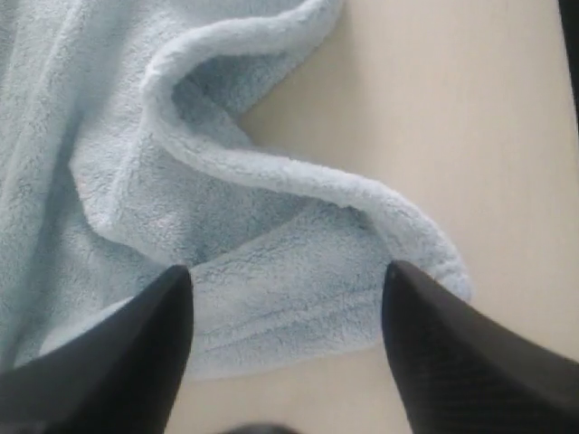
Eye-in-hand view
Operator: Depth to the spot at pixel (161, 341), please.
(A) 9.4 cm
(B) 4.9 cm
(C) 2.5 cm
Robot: (A) 9.4 cm
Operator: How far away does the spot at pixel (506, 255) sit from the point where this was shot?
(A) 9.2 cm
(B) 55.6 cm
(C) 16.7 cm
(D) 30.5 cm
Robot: (C) 16.7 cm
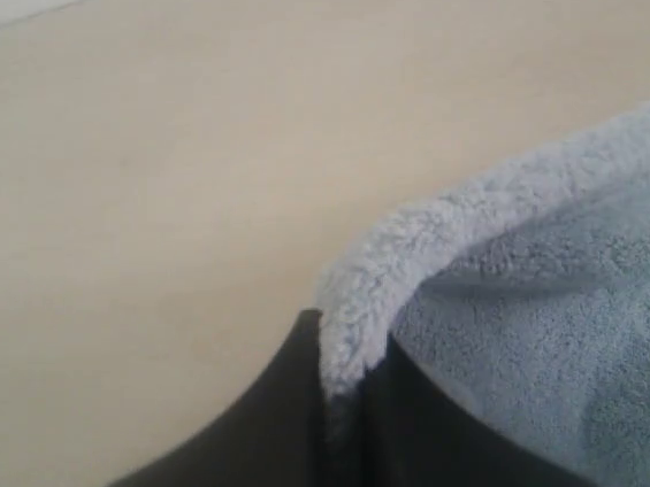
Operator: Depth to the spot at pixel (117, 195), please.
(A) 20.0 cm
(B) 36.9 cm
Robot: (B) 36.9 cm
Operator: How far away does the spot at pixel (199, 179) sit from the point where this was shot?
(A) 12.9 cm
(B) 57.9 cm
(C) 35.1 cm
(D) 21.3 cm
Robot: (C) 35.1 cm
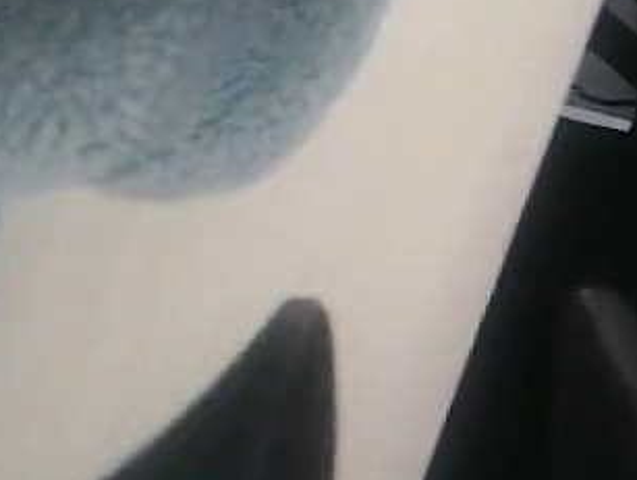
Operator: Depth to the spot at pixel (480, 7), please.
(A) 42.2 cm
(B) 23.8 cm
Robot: (B) 23.8 cm
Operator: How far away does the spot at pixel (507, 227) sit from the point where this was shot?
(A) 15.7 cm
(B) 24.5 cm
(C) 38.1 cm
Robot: (B) 24.5 cm
